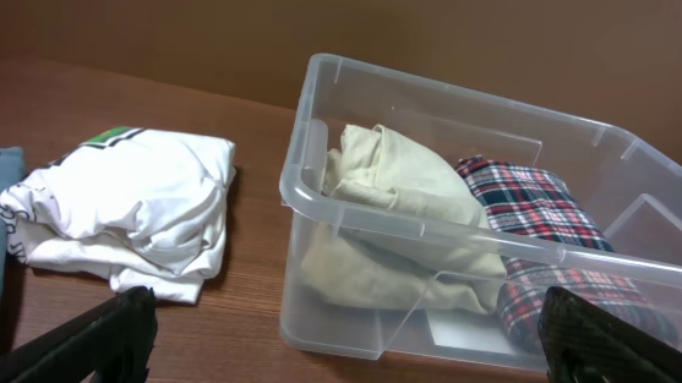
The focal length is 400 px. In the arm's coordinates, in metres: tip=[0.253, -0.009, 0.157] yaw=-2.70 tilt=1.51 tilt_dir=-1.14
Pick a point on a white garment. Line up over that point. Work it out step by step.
White garment: at (112, 214)
Going straight down, the gripper lands: below the picture
Error right in the picture ≈ -0.139 m
Error up in the picture ≈ 0.157 m
Picture right, in the arm's axes = (cos(yaw), sin(yaw)) = (cos(-2.70), sin(-2.70)) = (-0.904, -0.427)
Picture up, in the arm's axes = (-sin(yaw), cos(yaw)) = (0.427, -0.904)
Move = error right * picture right + error up * picture up = -0.139 * (-0.904, -0.427) + 0.157 * (0.427, -0.904) = (0.193, -0.083) m
Goal = tip + move = (0.253, -0.009) + (0.193, -0.083) = (0.446, -0.092) m
Distance to move = sqrt(0.193^2 + (-0.083)^2) = 0.210 m
Lined up before the move (within 0.02 m)? 0.210 >= 0.02, so no
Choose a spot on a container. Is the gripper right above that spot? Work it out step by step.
Container: at (666, 219)
Going straight down, the gripper lands: below the picture
Error right in the picture ≈ 0.344 m
Error up in the picture ≈ 0.249 m
Picture right, in the arm's axes = (cos(yaw), sin(yaw)) = (cos(-2.70), sin(-2.70)) = (-0.904, -0.427)
Picture up, in the arm's axes = (-sin(yaw), cos(yaw)) = (0.427, -0.904)
Move = error right * picture right + error up * picture up = 0.344 * (-0.904, -0.427) + 0.249 * (0.427, -0.904) = (-0.205, -0.372) m
Goal = tip + move = (0.253, -0.009) + (-0.205, -0.372) = (0.048, -0.381) m
Distance to move = sqrt((-0.205)^2 + (-0.372)^2) = 0.425 m
Lined up (within 0.02 m)? 0.425 >= 0.02, so no
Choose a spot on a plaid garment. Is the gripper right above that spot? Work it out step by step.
Plaid garment: at (523, 195)
Going straight down, the gripper lands: below the picture
Error right in the picture ≈ 0.206 m
Error up in the picture ≈ 0.270 m
Picture right, in the arm's axes = (cos(yaw), sin(yaw)) = (cos(-2.70), sin(-2.70)) = (-0.904, -0.427)
Picture up, in the arm's axes = (-sin(yaw), cos(yaw)) = (0.427, -0.904)
Move = error right * picture right + error up * picture up = 0.206 * (-0.904, -0.427) + 0.270 * (0.427, -0.904) = (-0.071, -0.332) m
Goal = tip + move = (0.253, -0.009) + (-0.071, -0.332) = (0.182, -0.341) m
Distance to move = sqrt((-0.071)^2 + (-0.332)^2) = 0.340 m
Lined up (within 0.02 m)? 0.340 >= 0.02, so no
